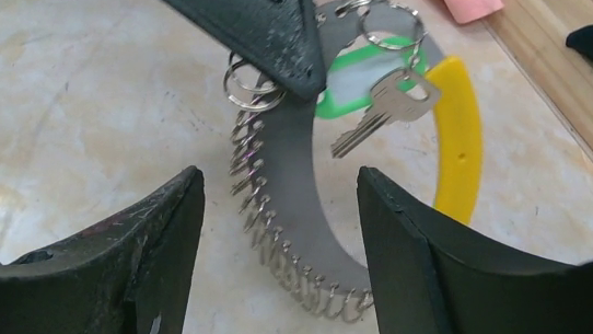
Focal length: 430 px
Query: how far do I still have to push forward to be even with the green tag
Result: approximately 34 mm
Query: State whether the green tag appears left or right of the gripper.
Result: right
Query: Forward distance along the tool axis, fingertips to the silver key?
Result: approximately 27 mm
